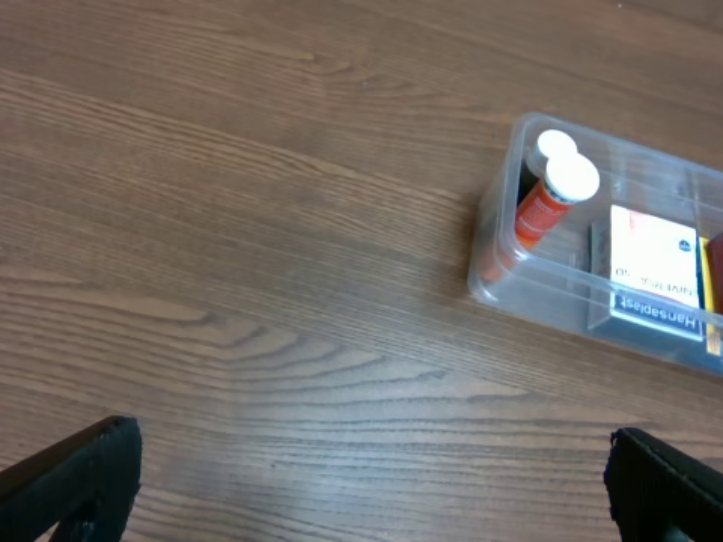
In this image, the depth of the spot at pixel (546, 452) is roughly 0.364 m.
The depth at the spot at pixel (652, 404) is 0.396 m.
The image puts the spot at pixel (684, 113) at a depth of 0.553 m.
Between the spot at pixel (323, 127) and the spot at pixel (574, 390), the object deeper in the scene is the spot at pixel (323, 127).
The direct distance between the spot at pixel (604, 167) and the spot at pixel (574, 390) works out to 0.182 m.
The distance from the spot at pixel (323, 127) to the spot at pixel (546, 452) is 0.333 m.
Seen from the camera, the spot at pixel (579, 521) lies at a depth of 0.348 m.
